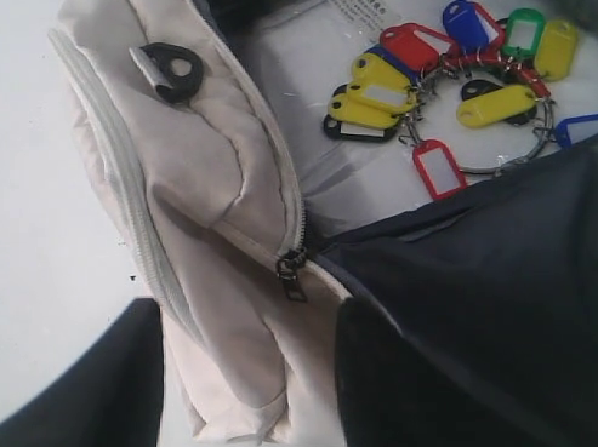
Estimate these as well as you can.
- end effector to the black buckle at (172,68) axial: 21.1 centimeters
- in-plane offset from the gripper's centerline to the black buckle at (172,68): left 3.7 centimeters / up 1.8 centimeters
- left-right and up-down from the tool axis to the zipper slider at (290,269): right 2.1 centimeters / down 6.6 centimeters
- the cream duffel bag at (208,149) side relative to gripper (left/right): left
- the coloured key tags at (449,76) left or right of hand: right
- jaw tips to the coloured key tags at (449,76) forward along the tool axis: 30.6 centimeters
